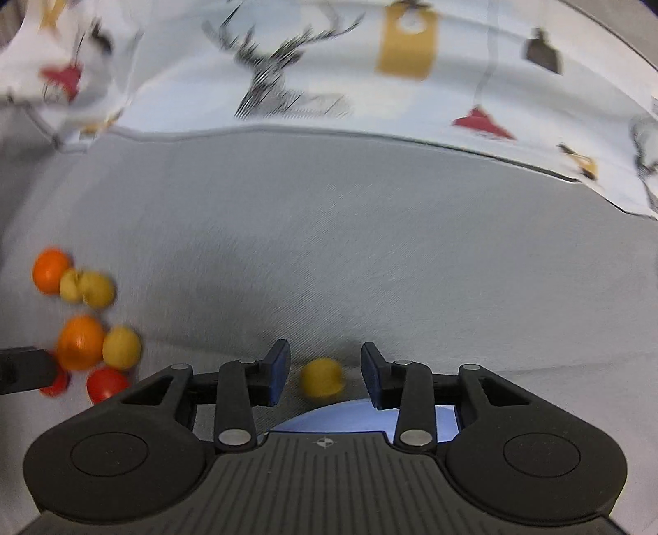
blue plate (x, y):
x=329, y=420
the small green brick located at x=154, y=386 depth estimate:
Not in the image.
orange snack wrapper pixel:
No orange snack wrapper visible.
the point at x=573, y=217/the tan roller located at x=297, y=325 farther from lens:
No tan roller visible.
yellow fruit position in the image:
x=322, y=377
